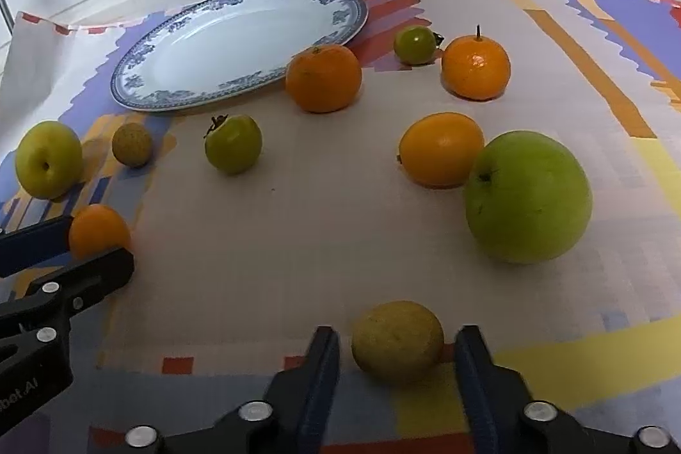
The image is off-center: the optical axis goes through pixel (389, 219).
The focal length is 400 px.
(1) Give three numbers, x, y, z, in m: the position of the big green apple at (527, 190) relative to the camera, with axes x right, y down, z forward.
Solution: 0.042, -0.013, 0.121
